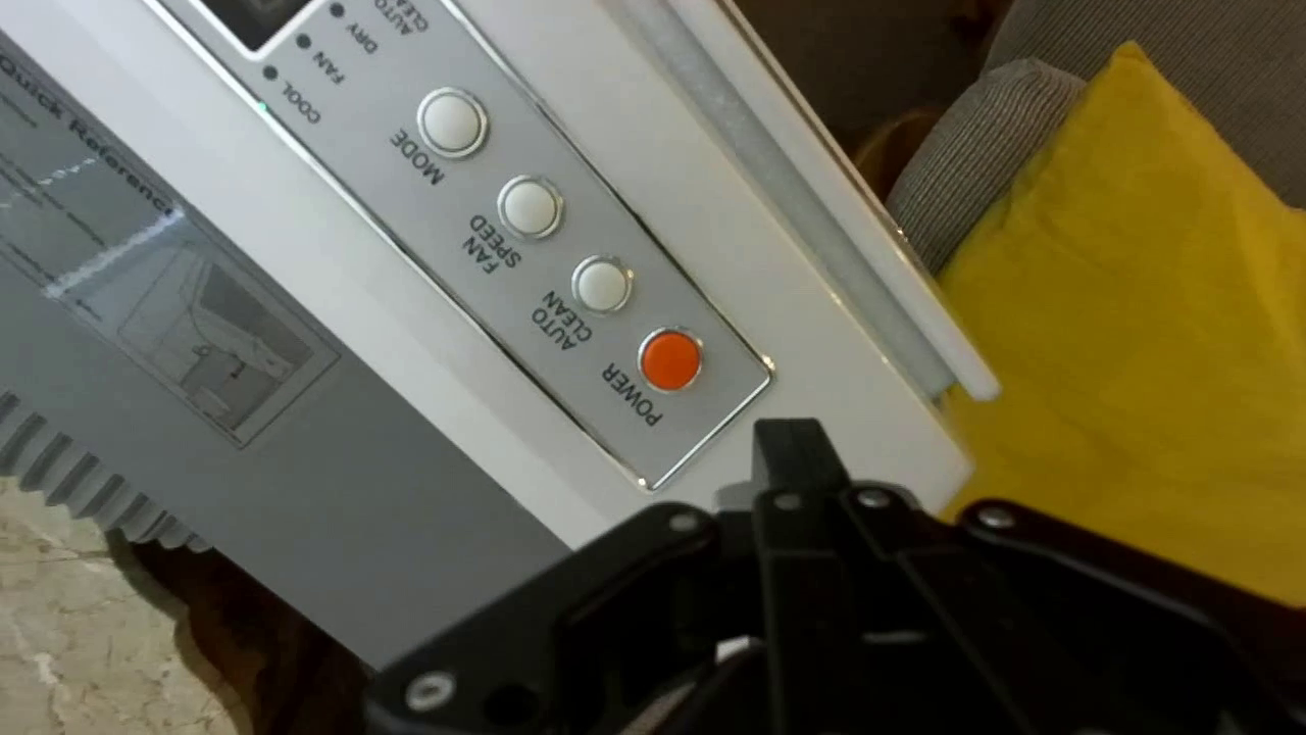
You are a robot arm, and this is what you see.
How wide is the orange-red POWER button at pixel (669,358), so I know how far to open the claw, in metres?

Approximately 0.016 metres

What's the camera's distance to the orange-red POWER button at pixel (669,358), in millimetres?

Approximately 194 millimetres

